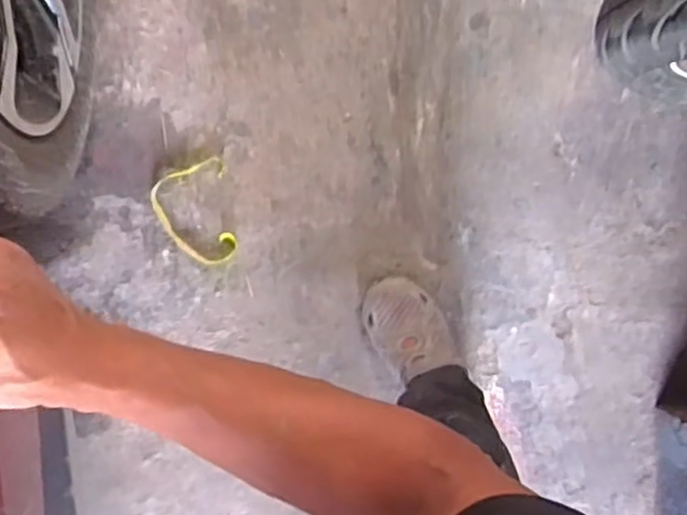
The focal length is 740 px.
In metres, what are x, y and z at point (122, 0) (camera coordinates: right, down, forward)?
(-0.337, -0.392, 1.126)

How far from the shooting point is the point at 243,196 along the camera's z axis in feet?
3.78

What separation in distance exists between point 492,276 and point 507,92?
0.949 ft

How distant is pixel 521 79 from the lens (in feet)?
3.81

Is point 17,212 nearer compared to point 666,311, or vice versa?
point 17,212

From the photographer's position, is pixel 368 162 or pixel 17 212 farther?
pixel 368 162

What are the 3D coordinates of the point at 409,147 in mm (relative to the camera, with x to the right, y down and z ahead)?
(104, -173, 1172)

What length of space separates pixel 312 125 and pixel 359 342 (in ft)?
1.14

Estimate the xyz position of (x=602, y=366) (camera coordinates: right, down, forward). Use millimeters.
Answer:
(424, 178, 1223)

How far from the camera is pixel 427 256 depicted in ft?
3.86

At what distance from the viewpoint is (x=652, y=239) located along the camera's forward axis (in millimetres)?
1204

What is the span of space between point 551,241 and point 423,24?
39.8cm

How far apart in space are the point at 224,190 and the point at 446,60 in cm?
40.0

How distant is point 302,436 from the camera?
0.39m

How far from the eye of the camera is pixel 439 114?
116.6cm

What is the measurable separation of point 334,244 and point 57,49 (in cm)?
48.8

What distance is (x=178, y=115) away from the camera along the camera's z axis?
3.736ft

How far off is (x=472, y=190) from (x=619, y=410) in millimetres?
442

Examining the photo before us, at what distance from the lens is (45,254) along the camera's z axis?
113.9 centimetres

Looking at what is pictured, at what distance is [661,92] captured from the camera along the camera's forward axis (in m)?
1.02

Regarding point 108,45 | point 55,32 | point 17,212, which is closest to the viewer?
point 17,212

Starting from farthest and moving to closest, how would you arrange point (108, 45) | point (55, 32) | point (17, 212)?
point (108, 45) > point (55, 32) > point (17, 212)

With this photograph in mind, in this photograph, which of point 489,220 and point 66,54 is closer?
point 66,54
